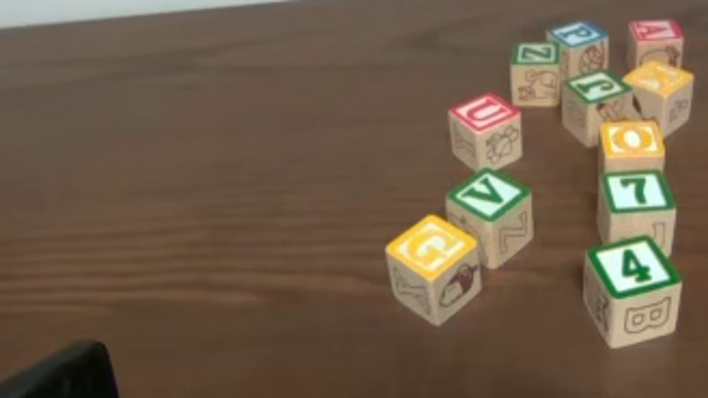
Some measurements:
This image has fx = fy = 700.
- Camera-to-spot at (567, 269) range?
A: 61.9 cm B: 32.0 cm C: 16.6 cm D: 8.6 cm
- B
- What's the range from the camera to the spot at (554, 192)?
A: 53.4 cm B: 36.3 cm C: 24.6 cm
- B
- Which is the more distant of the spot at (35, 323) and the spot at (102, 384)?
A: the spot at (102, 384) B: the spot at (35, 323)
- B
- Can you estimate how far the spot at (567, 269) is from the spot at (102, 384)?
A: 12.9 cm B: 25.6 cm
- B
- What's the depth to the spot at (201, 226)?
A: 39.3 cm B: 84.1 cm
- A
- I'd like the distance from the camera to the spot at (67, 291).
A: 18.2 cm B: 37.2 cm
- B
